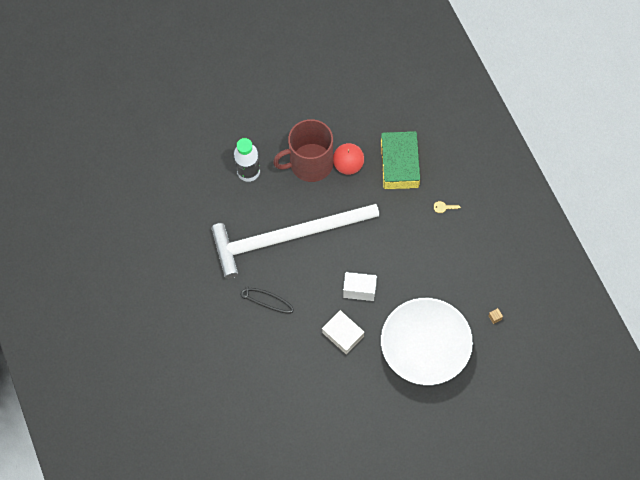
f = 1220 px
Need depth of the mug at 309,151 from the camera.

251 cm

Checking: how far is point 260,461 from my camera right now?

227 cm

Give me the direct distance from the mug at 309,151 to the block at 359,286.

33 cm

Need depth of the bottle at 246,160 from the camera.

241 cm

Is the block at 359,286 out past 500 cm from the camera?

no

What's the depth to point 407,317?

235 cm

